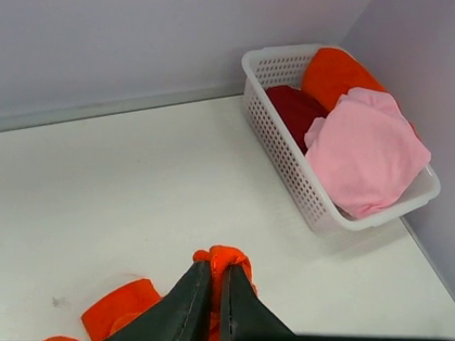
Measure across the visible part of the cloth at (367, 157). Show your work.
Actual size ≈ 18.5 cm
Edges: (335, 108), (396, 200)
Size in pixels = √((396 − 335)² + (200 − 108)²) = 110 px
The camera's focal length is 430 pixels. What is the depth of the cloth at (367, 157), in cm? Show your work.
Distance from the camera = focal length × actual size ÷ size in pixels = 430 × 18.5 ÷ 110 = 72.3 cm
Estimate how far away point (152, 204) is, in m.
0.622
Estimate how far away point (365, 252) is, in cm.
73.9
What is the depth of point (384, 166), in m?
0.685
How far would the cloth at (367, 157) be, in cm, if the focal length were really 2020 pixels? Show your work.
Distance from the camera = focal length × actual size ÷ size in pixels = 2020 × 18.5 ÷ 110 = 339.7 cm
